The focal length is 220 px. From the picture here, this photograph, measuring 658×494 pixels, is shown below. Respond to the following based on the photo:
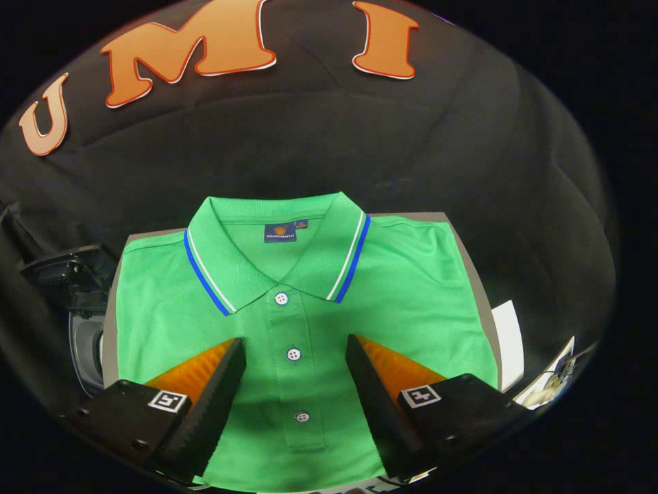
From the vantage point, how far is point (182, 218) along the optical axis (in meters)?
0.51

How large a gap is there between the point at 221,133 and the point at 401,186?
502 mm

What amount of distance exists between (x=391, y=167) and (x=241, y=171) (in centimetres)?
38.1

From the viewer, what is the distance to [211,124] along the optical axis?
321mm

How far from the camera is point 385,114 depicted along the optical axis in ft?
1.29

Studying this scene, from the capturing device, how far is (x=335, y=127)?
1.339ft

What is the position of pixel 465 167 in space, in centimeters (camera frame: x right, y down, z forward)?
(44.6, -28.4, 55.8)

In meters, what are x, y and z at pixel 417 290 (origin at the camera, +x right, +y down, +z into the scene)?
(0.080, 0.043, 0.183)

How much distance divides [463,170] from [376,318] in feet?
2.19

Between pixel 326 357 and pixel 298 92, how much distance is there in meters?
0.46

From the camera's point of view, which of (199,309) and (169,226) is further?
(169,226)

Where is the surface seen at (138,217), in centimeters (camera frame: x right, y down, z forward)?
(-53.8, -10.4, 44.9)

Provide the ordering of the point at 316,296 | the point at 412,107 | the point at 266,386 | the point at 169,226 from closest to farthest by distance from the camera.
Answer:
the point at 266,386 < the point at 316,296 < the point at 412,107 < the point at 169,226

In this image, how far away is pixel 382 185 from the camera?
59.4 centimetres

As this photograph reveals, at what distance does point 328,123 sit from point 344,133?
4.7 centimetres

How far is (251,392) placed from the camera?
4.31 inches

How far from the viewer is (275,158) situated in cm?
44.3

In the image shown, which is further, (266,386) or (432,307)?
(432,307)

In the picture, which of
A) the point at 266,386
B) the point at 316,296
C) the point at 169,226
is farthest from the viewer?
the point at 169,226

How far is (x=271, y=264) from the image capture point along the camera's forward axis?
18.9 centimetres

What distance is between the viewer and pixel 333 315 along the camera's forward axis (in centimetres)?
16.0

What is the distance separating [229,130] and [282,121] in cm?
10.6

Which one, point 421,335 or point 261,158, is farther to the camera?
point 261,158
